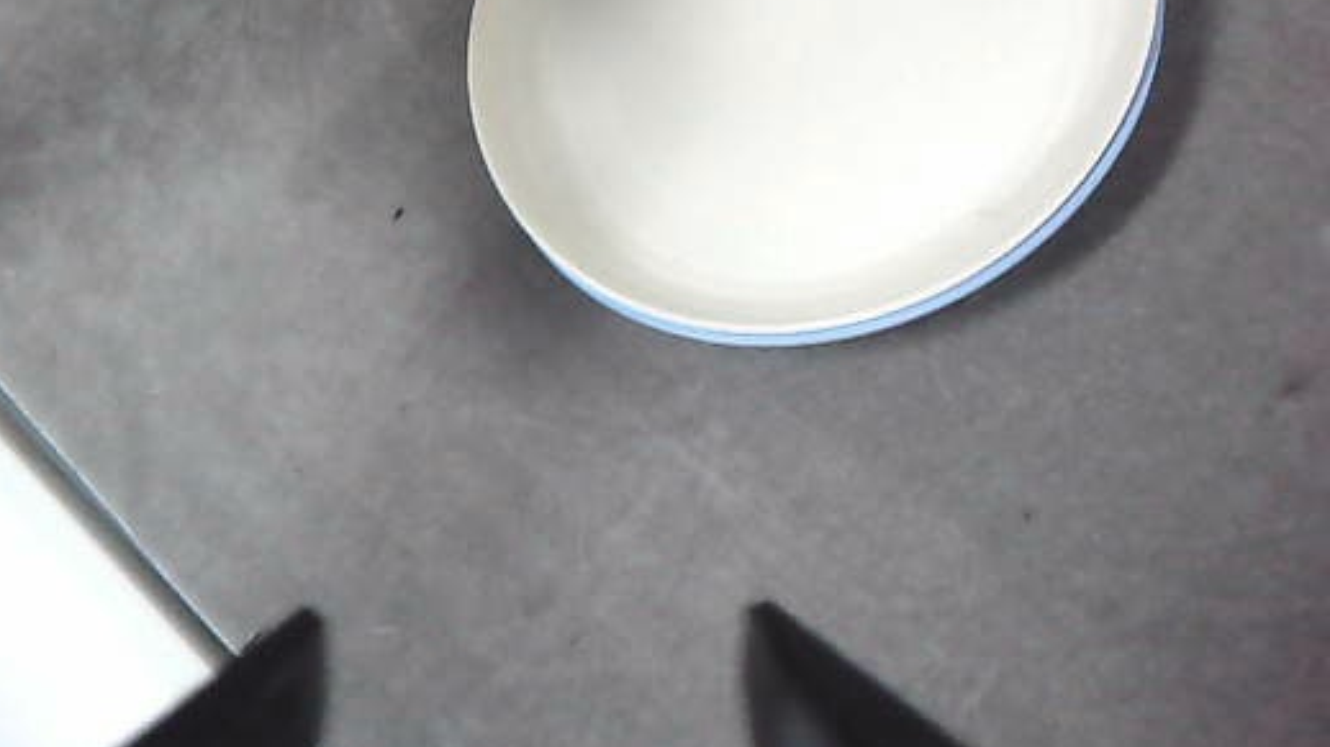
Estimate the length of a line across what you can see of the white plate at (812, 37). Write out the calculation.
Real size ≈ 20.3 cm
Edge pixels: (471, 48), (1156, 48)
Size in pixels = 1156 - 471 = 685 px
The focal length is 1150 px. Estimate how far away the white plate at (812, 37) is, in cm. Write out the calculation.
Distance from the camera = focal length · real size / size in pixels = 1150 · 20.3 / 685 = 34.1 cm
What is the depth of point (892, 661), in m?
0.31
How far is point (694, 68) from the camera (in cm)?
38.0
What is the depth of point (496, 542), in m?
0.36
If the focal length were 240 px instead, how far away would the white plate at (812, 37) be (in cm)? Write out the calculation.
Distance from the camera = focal length · real size / size in pixels = 240 · 20.3 / 685 = 7.1 cm
